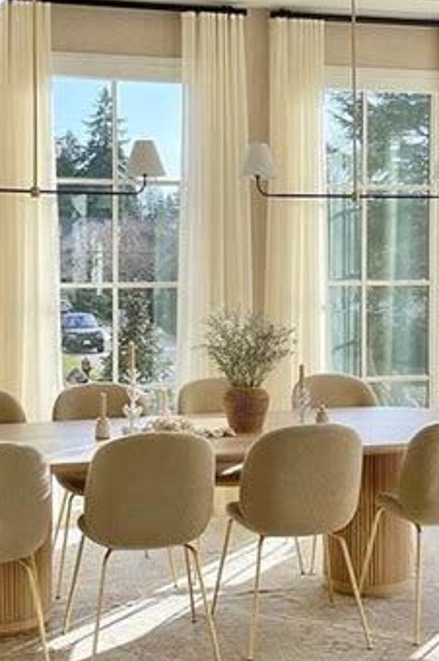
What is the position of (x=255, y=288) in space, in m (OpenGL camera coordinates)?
(0.22, 0.25, -6.84)

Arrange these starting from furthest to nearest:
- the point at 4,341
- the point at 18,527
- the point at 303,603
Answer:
the point at 4,341 → the point at 303,603 → the point at 18,527

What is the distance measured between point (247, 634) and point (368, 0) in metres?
3.81

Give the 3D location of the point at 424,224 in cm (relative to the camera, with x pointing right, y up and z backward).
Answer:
(130, 67, -725)

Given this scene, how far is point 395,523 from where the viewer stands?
5.06 metres

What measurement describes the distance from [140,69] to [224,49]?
499mm

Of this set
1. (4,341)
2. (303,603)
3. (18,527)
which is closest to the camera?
(18,527)

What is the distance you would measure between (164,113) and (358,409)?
2.22m

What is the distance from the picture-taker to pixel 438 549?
19.3 feet

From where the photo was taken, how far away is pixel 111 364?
6.69m

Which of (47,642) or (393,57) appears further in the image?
(393,57)

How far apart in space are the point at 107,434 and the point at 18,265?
6.04 ft

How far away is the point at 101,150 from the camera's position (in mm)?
6667

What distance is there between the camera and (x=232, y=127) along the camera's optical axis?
6.66 metres

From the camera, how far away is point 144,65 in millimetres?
6651

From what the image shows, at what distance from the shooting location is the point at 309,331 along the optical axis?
6.81 meters

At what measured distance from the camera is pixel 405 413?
548 centimetres

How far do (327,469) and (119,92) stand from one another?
3.22 m

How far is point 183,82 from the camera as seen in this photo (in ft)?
21.8

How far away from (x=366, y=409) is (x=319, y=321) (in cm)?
128

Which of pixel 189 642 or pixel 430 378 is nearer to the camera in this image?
pixel 189 642

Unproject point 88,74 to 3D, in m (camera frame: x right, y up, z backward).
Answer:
(-0.75, 1.47, -6.58)

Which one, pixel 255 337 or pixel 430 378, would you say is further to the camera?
pixel 430 378
